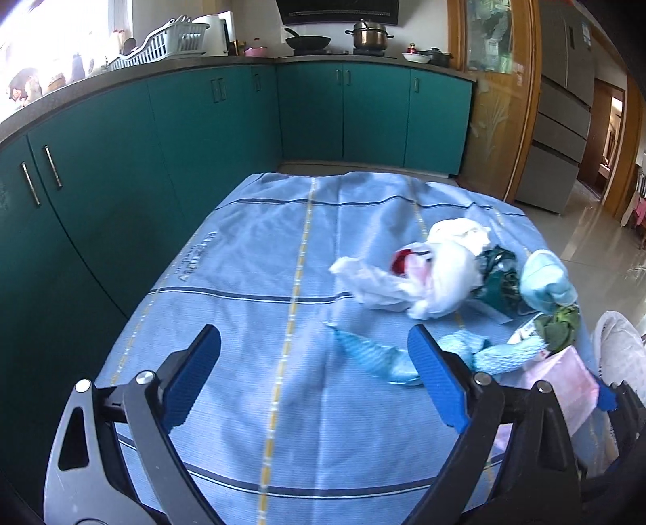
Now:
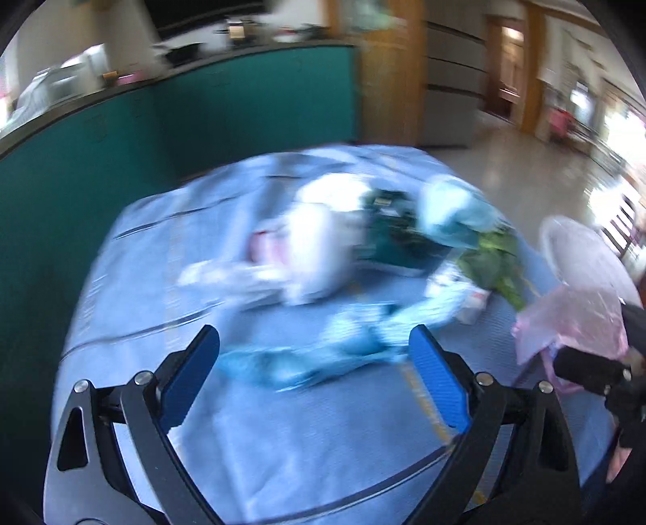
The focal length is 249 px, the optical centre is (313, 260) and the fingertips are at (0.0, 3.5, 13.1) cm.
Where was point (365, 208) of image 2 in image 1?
[484, 257]
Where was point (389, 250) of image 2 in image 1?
[496, 298]
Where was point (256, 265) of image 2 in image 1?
[400, 277]
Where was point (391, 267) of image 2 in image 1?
[492, 311]
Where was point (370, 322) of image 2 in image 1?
[474, 348]
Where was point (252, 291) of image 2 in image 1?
[386, 296]
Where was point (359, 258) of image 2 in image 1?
[473, 296]
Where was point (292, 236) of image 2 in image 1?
[436, 264]
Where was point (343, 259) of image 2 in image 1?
[467, 294]
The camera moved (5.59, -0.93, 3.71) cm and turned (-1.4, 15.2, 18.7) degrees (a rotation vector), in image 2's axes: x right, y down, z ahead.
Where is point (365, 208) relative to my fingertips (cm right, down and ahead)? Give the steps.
In image 1: (484, 257)
Lens distortion: too large to triangulate
Depth ≈ 19.2 cm
Right of the camera ≈ 4.2 cm
Down from the camera ≈ -4.1 cm
Offset = (right, down, depth) - fingertips = (4.2, -4.1, 19.2) - (0.0, 3.5, 13.1) = (4.2, -7.6, 6.1) cm
Between the fingers? no
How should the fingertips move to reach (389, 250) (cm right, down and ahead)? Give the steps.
In image 1: (496, 298)
Lens distortion: too large to triangulate
Depth ≈ 16.0 cm
Right of the camera ≈ 5.1 cm
Down from the camera ≈ -0.6 cm
Offset = (right, down, depth) - fingertips = (5.1, -0.6, 16.0) - (0.0, 3.5, 13.1) = (5.1, -4.1, 2.9) cm
Between the fingers? no
